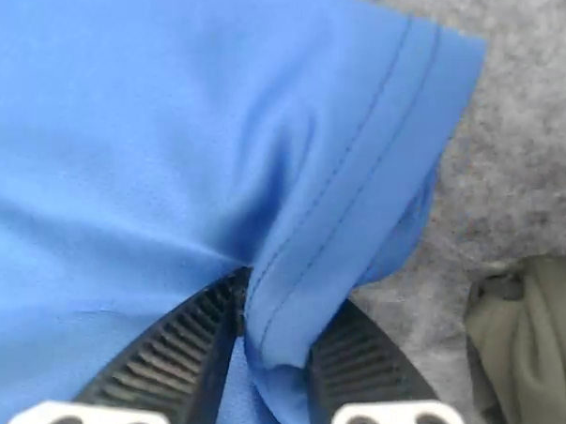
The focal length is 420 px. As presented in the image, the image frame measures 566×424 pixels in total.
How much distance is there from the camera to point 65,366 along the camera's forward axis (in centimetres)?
13.3

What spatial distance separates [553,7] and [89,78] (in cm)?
11.9

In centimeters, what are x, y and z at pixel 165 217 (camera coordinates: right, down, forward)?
(-3.4, 0.1, 12.2)

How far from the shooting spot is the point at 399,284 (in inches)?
4.94

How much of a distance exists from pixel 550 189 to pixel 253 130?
0.274 feet

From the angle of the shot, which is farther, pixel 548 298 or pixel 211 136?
pixel 211 136

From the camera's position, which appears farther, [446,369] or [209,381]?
[446,369]

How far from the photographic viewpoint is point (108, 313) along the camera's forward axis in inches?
5.20

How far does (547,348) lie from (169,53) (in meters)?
0.11

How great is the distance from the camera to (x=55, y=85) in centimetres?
11.2

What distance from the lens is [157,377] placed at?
3.35 inches

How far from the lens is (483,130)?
0.11 meters

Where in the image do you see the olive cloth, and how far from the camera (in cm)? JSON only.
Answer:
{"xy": [521, 343], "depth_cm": 9.4}

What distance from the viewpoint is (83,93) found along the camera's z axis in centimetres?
11.3

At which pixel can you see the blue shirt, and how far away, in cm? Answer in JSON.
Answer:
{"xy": [118, 128], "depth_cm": 11.6}

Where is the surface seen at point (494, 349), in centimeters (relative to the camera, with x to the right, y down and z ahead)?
(4.9, 3.2, 9.8)

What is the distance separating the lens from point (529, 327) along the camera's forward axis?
3.69 inches

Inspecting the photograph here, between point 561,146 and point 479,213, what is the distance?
27mm
